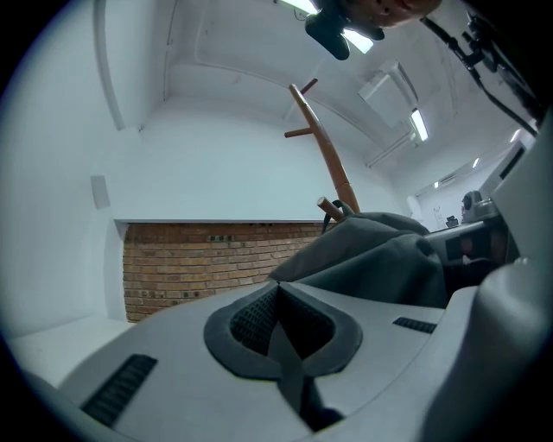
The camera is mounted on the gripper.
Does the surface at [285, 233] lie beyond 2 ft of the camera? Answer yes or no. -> Yes.
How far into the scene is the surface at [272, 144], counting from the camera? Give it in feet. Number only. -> 4.7
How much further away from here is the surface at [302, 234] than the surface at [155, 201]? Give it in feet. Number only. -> 1.9
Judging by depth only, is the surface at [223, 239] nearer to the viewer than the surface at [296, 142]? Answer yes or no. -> Yes.
